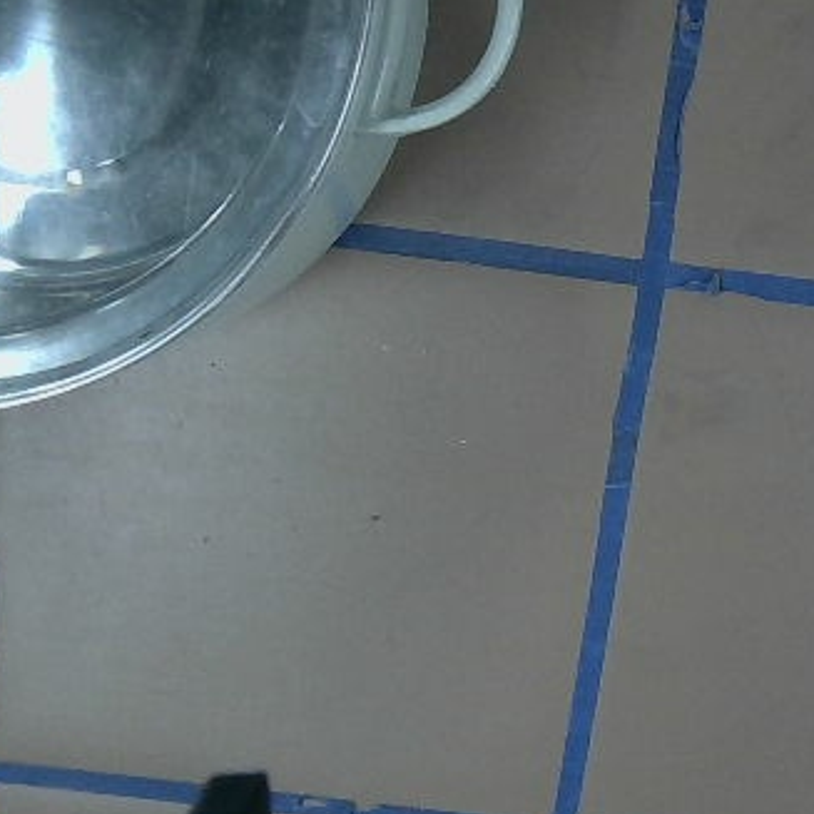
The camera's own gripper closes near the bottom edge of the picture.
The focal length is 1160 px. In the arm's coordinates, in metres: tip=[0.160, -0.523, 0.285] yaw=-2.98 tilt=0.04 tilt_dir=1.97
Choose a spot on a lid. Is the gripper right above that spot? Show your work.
Lid: at (53, 18)
Spot straight below the gripper: (554, 408)
Offset right in the image ≈ -0.155 m
Offset up in the image ≈ 0.140 m
Image right, in the arm's axes = (cos(yaw), sin(yaw)) = (cos(-2.98), sin(-2.98)) = (-0.987, -0.161)
Image up, in the arm's axes = (-sin(yaw), cos(yaw)) = (0.161, -0.987)
Move = offset right · image right + offset up · image up = -0.155 · (-0.987, -0.161) + 0.140 · (0.161, -0.987) = (0.176, -0.113) m
New position = tip + move = (0.160, -0.523) + (0.176, -0.113) = (0.336, -0.636) m
Distance to move = √(0.176² + (-0.113)²) = 0.209 m
Lined up (within 0.02 m)? 0.209 ≥ 0.02, so no
